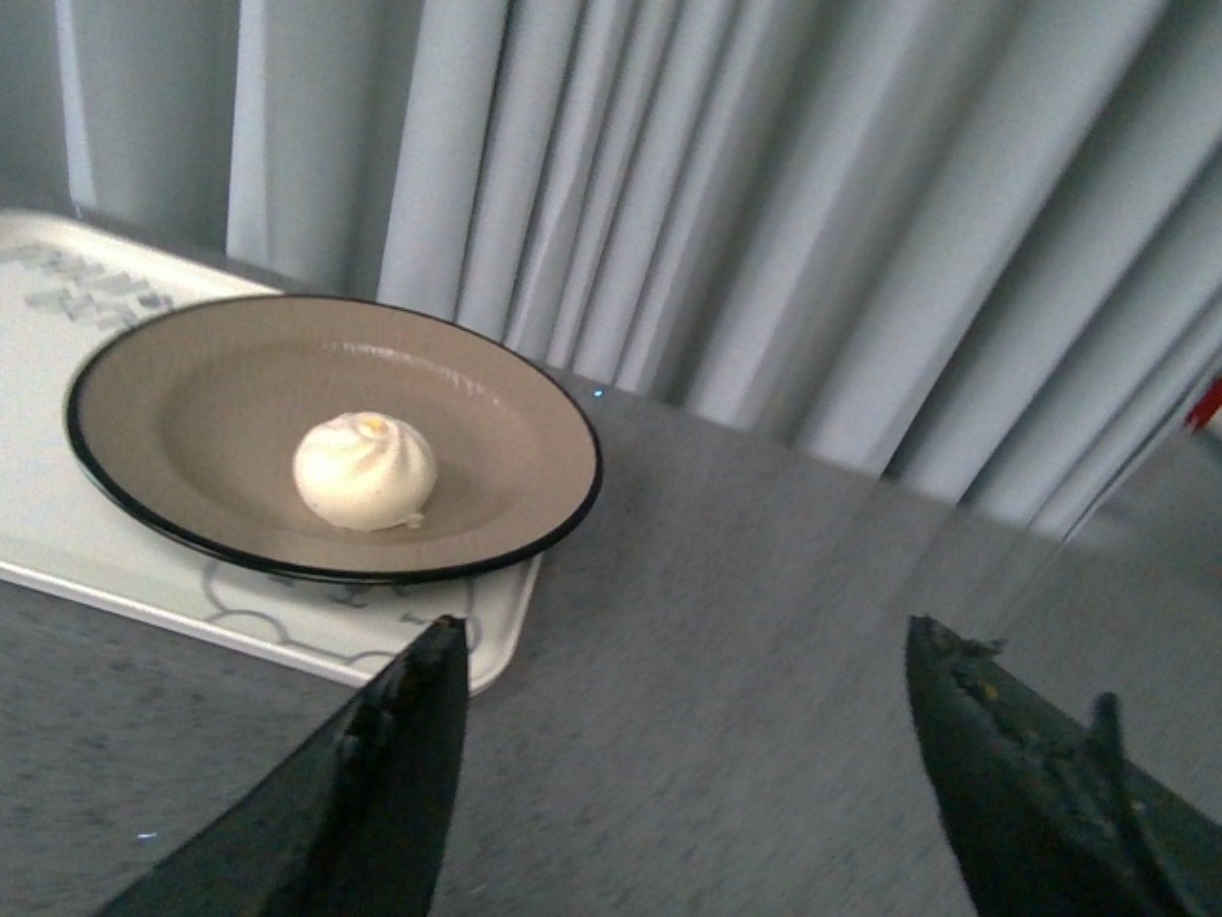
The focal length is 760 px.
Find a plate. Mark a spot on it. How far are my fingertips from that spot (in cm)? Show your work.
Where the fingertips would meet: at (671, 638), depth ≈ 10.0 cm
Plate: at (193, 409), depth ≈ 35.3 cm
Forward = object depth − fingertip depth = 35.3 − 10.0 = 25.3 cm
Right of the fingertips ≈ -20.3 cm
Down from the fingertips ≈ -5.0 cm
Straight-line distance = √(forward² + right² + down²) = √(25.3² + (-20.3)² + (-5.0)²) = 32.8 cm
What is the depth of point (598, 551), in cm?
40.9
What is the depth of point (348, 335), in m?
0.434
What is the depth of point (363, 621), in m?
0.312
